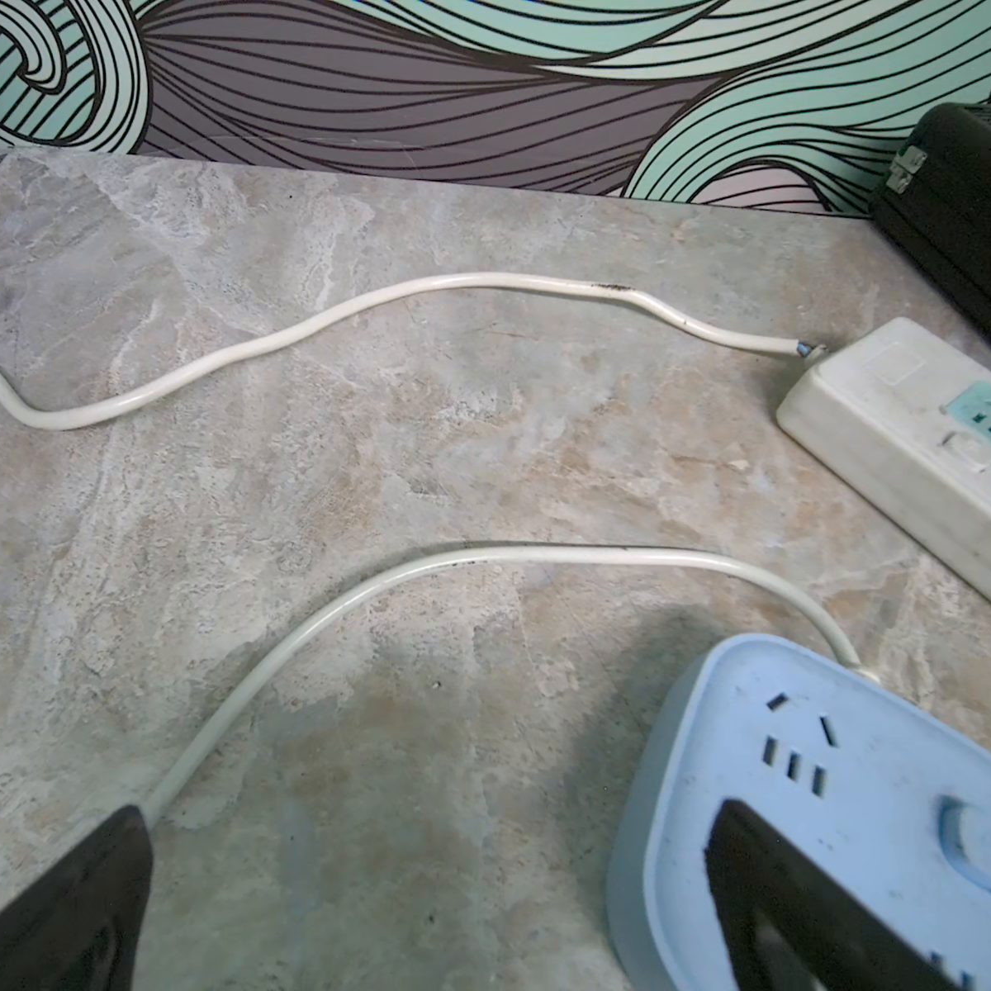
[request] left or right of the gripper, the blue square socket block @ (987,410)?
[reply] right
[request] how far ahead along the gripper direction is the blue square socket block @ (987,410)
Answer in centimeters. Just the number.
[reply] 15.8
